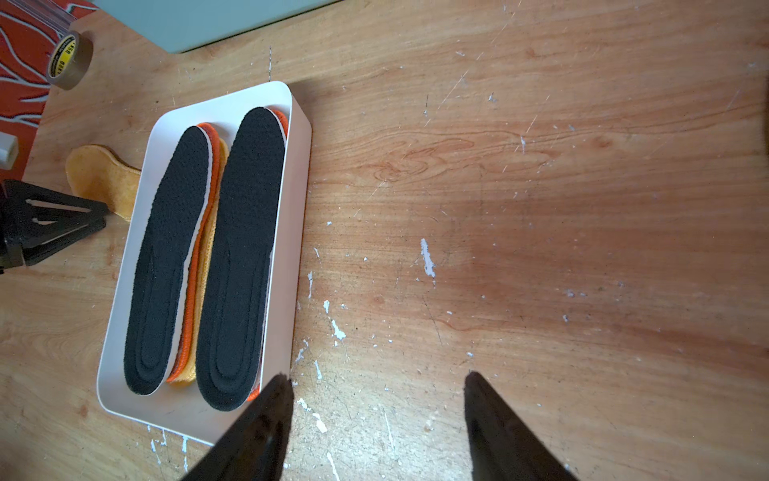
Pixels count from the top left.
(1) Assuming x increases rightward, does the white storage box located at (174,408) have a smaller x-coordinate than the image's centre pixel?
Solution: Yes
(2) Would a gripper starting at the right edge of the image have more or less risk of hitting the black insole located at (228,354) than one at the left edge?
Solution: Less
